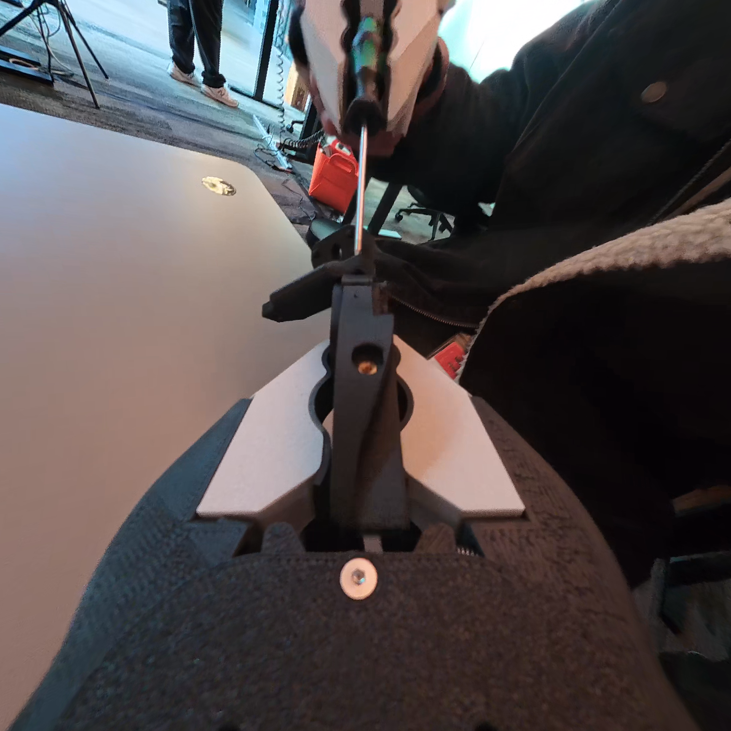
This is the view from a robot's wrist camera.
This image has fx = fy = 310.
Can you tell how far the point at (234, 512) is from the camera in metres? 0.06
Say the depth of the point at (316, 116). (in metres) 2.45
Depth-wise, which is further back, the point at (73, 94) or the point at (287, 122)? point at (287, 122)
